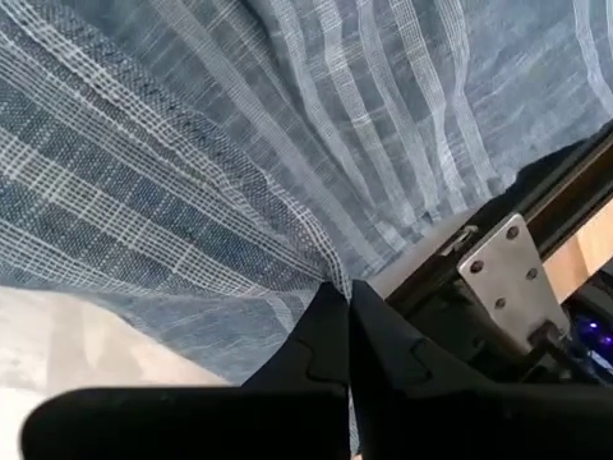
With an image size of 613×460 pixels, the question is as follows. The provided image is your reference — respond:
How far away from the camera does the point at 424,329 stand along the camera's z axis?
23.3 cm

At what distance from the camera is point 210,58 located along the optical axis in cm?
15.2

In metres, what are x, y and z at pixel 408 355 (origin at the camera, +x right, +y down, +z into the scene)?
(0.016, 0.020, 0.067)

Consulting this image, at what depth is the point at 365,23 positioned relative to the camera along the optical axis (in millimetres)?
164

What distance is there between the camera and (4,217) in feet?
0.394

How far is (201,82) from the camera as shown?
15.4 cm

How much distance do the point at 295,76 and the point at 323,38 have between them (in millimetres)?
18

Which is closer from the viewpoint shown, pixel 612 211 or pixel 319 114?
pixel 319 114

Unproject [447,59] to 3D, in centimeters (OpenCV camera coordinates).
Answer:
(5.9, -7.2, 17.3)

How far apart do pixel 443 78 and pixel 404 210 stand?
0.068 m

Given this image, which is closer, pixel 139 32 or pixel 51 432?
pixel 51 432

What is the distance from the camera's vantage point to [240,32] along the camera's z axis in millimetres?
152

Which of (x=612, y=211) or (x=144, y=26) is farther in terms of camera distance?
(x=612, y=211)

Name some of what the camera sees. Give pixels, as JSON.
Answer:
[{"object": "cloth", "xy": [212, 166]}]

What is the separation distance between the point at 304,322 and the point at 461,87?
15.4 centimetres

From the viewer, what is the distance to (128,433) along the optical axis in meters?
0.035

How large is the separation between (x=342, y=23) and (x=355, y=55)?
0.014 meters

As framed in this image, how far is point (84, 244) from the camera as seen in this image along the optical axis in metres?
0.129
